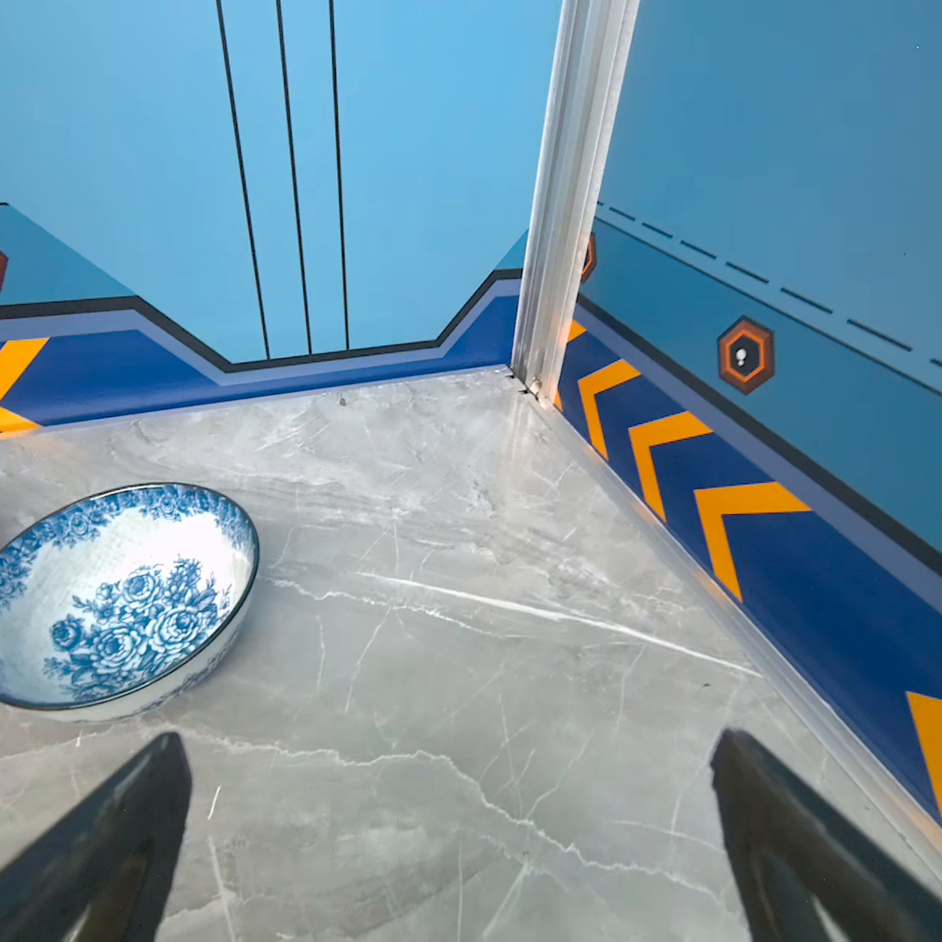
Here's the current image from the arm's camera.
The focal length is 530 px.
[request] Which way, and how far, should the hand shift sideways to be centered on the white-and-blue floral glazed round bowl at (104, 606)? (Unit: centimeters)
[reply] 17.9 centimeters to the left
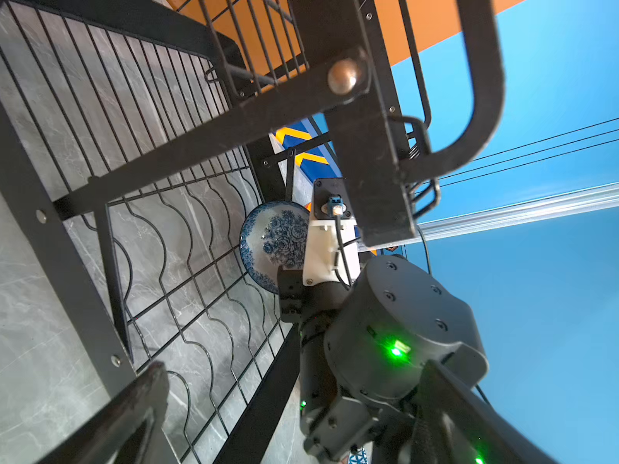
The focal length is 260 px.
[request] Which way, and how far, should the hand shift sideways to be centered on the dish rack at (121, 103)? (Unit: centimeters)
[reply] 17.3 centimeters to the left
